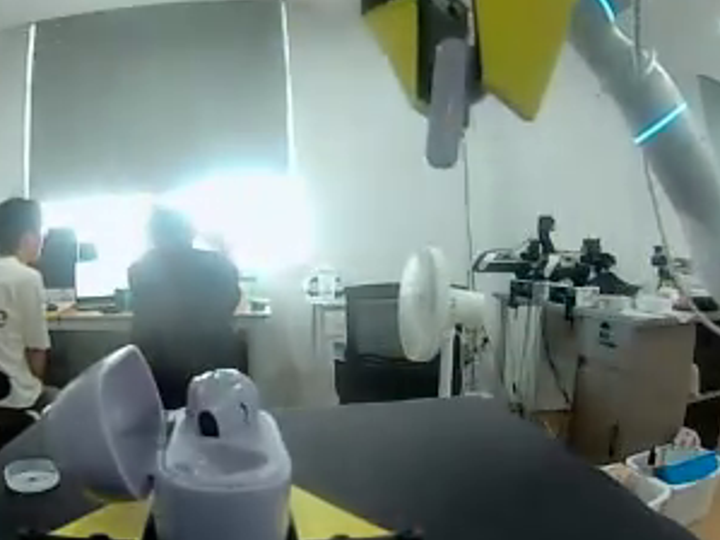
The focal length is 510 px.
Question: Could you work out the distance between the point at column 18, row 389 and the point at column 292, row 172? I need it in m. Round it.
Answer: 1.9 m

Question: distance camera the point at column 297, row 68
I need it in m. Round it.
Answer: 2.8 m

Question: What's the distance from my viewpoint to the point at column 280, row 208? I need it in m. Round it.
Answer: 2.8 m

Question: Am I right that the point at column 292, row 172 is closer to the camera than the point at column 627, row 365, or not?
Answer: nope

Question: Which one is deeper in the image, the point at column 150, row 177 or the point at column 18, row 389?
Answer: the point at column 150, row 177

